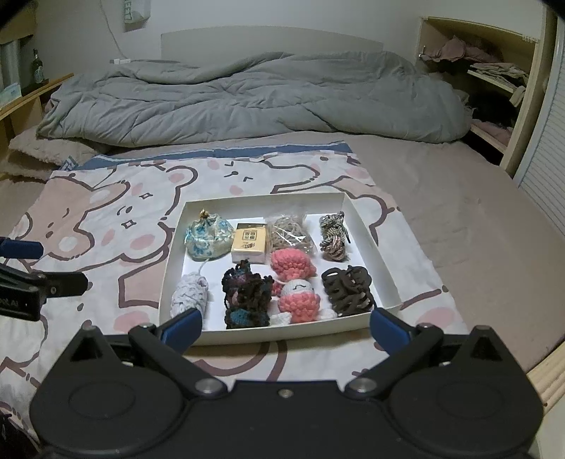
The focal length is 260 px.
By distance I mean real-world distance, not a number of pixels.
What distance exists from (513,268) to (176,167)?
89.8 cm

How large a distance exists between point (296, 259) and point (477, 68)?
4.250 ft

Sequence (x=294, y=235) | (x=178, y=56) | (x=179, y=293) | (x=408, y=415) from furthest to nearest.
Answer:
(x=178, y=56) > (x=294, y=235) > (x=179, y=293) > (x=408, y=415)

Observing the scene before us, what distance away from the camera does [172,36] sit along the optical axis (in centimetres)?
90.9

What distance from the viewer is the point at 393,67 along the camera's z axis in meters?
1.000

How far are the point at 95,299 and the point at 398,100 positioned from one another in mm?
1203

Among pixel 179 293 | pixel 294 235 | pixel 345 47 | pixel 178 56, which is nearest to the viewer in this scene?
pixel 179 293

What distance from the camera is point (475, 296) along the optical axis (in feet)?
1.324

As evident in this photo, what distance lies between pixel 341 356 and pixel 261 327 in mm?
112

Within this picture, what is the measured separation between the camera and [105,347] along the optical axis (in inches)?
2.41

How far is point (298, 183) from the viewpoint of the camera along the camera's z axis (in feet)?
2.012

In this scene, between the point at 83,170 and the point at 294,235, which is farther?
the point at 83,170

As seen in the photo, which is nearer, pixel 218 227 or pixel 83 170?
pixel 218 227

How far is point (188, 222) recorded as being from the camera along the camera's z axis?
47.5cm

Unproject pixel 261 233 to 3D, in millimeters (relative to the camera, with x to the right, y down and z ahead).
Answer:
(-47, -19, 444)

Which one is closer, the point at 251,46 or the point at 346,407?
the point at 346,407

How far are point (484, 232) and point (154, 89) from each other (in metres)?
1.239

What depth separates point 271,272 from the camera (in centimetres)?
41.7

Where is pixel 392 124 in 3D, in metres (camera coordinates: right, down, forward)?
(0.403, -0.467, 0.884)

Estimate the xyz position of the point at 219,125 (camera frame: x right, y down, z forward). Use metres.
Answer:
(-0.234, -0.407, 0.806)

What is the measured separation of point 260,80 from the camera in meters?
0.934

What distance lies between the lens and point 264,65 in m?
0.979

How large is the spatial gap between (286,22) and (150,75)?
711mm
